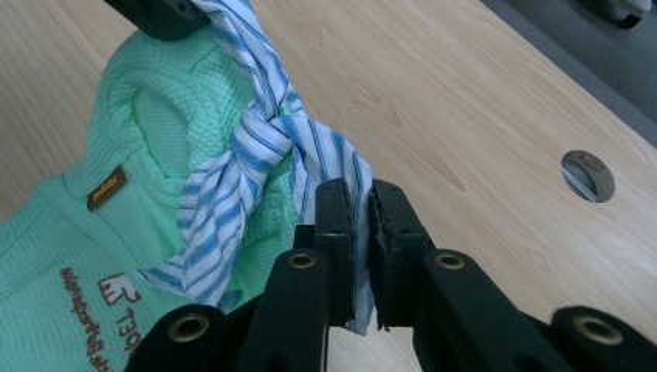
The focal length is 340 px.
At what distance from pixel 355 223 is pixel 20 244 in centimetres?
21.0

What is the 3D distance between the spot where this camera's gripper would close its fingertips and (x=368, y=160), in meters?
0.14

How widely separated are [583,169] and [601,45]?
1251mm

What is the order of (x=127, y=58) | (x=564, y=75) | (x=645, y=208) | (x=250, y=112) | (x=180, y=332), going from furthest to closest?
(x=564, y=75), (x=645, y=208), (x=127, y=58), (x=250, y=112), (x=180, y=332)

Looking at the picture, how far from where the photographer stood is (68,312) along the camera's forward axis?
18.1cm

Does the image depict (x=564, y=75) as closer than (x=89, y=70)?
No

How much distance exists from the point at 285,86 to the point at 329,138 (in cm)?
4.1

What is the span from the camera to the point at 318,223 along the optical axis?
0.08 metres

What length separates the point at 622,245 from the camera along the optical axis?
0.26 meters

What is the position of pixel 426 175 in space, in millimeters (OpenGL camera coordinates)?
(76, 8, -255)

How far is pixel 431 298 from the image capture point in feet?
0.21

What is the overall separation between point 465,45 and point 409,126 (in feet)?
0.38

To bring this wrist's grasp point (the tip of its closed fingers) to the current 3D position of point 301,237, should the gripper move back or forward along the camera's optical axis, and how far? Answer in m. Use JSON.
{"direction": "back", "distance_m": 0.030}

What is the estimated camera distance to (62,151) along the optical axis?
0.22 metres

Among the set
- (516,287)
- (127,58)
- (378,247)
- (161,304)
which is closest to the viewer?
(378,247)

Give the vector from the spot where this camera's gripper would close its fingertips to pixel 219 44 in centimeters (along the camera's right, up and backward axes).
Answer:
(-5.0, 6.2, -1.4)

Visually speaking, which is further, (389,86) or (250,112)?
(389,86)

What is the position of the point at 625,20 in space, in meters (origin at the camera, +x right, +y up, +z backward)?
(1.098, 0.611, -1.233)

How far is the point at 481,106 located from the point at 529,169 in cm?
6.6

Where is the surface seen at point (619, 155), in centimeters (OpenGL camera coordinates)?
(25.4, 2.7, -29.1)

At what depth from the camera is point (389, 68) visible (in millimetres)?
291

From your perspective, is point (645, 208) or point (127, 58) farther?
point (645, 208)

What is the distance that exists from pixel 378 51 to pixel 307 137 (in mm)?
232

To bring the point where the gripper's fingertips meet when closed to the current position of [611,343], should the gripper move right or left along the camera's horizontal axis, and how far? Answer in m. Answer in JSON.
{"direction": "right", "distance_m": 0.035}

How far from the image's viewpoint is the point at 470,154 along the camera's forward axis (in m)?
0.27

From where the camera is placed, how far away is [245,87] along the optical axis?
0.13 meters

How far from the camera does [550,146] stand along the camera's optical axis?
0.931ft
